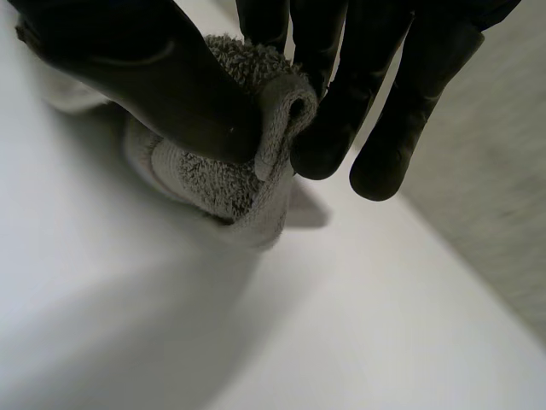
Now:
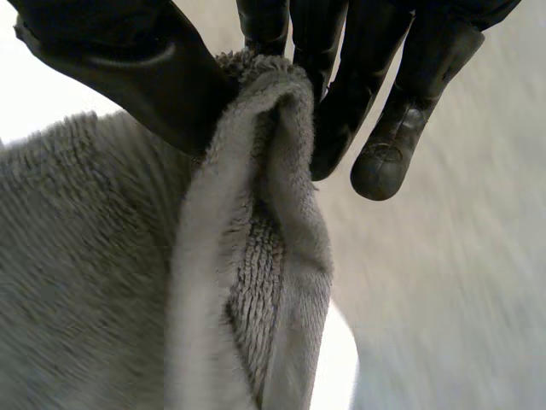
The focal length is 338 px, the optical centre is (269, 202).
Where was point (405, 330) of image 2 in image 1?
out of view
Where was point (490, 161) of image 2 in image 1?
out of view
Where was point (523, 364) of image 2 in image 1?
out of view
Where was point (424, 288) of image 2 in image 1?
out of view
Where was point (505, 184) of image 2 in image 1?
out of view
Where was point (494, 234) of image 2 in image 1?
out of view
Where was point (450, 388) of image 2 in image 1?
out of view
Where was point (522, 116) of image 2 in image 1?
out of view
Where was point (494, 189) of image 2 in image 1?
out of view
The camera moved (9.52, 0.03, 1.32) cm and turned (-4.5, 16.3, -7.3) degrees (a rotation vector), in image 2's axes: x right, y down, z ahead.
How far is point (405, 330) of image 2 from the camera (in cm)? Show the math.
Same point in image 1: out of view, so can't triangulate
Estimated depth ≈ 61.9 cm
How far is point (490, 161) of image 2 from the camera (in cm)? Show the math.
Same point in image 1: out of view, so can't triangulate
Estimated depth ≈ 52.0 cm
